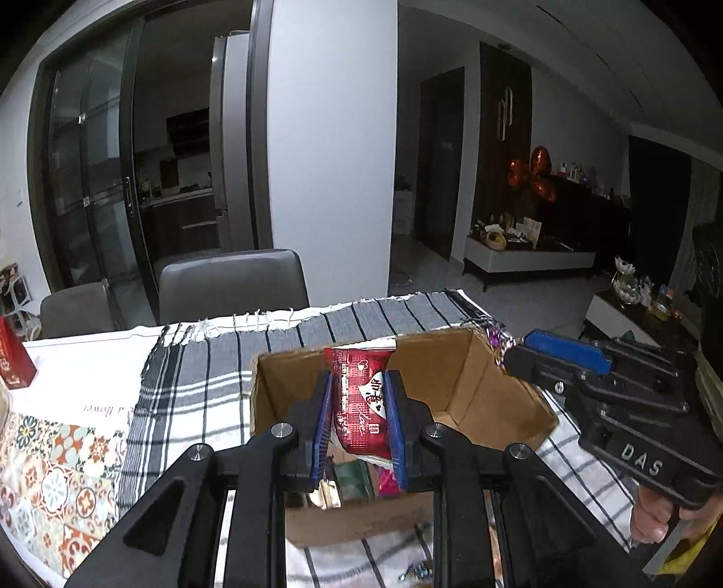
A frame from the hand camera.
### distance camera point (152, 362)
[A] 16 centimeters
[B] 26 centimeters
[C] 42 centimeters
[C]

### the camera and point (531, 173) less than 400 centimeters apart?
[A] Yes
[B] No
[A]

### Say how far point (531, 173) is from point (432, 150).
[A] 244 centimeters
[B] 119 centimeters
[B]

### please estimate depth for point (376, 504)
[A] 51 centimeters
[B] 13 centimeters
[C] 26 centimeters
[D] 7 centimeters
[B]

### Is point (539, 248) nearer to the point the photo was taken from than point (254, 117)?
[A] No
[B] Yes
[A]

### point (488, 182) vs point (432, 150), which is further away
[A] point (488, 182)
[B] point (432, 150)
[B]

### What's the spatial distance between point (376, 504) and point (152, 362)?
[A] 26 centimeters
[B] 50 centimeters
[C] 7 centimeters
[D] 14 centimeters
[B]

